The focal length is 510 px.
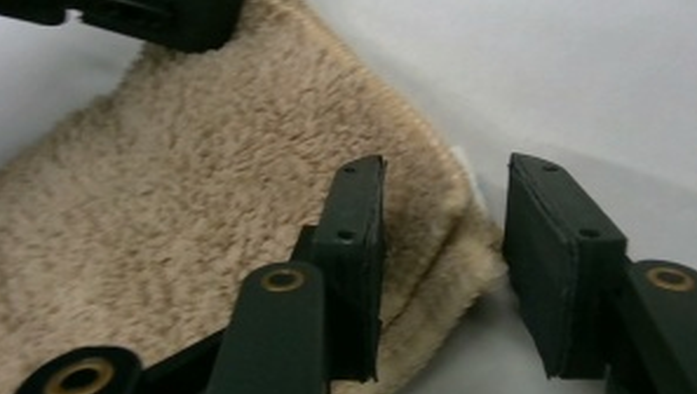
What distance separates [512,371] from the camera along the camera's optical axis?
9.8 centimetres

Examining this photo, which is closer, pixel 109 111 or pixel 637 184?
pixel 637 184

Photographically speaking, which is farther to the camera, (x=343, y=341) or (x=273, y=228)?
(x=273, y=228)

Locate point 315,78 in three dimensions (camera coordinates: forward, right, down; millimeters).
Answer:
(125, -8, -29)

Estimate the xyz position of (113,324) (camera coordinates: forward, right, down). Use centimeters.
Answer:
(12.1, -5.2, 2.8)

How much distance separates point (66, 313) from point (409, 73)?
0.341ft

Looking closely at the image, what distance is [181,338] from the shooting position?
11.0cm

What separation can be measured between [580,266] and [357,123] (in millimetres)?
61

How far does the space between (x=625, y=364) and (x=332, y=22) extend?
12.7 centimetres

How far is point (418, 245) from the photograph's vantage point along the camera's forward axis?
0.308 feet

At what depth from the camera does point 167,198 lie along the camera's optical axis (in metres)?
0.136

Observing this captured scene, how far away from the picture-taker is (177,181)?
0.450 ft

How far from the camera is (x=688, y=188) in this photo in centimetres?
9.6

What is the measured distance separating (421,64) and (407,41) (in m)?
0.010

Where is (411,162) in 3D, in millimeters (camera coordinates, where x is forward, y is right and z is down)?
(101, 13, -7)

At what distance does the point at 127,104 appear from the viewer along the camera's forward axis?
169 mm

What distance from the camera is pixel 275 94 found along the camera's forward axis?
13.1 centimetres

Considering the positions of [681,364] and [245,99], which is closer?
[681,364]

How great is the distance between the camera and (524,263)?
0.272 ft

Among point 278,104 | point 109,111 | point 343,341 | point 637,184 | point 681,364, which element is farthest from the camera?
point 109,111

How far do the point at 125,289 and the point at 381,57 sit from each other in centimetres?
8.8

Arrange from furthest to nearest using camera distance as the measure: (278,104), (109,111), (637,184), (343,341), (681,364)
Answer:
(109,111)
(278,104)
(637,184)
(343,341)
(681,364)

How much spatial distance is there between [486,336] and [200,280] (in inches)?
2.44
